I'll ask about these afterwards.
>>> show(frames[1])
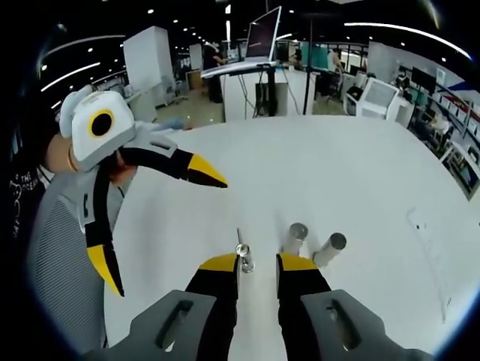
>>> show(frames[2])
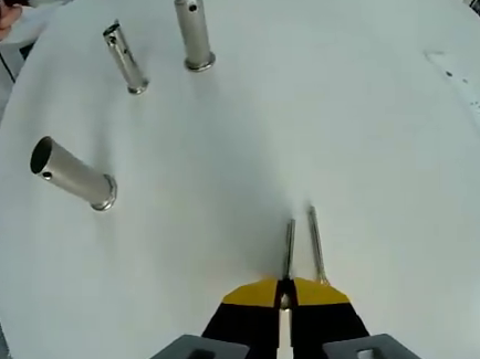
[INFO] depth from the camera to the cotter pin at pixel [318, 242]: 0.137 meters
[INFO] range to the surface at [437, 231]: 0.132 meters
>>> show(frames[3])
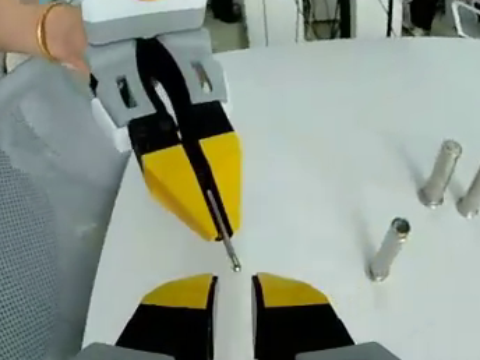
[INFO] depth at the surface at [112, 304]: 0.210 meters
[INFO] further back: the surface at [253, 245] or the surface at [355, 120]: the surface at [355, 120]
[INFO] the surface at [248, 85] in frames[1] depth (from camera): 1.608 meters
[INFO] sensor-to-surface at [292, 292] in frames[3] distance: 0.097 meters
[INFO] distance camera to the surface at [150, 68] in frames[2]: 0.195 meters
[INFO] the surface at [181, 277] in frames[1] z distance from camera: 0.171 meters
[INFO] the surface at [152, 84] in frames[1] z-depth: 2.494 meters
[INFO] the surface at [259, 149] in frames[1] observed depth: 0.360 meters
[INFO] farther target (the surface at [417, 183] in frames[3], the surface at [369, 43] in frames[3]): the surface at [369, 43] in frames[3]
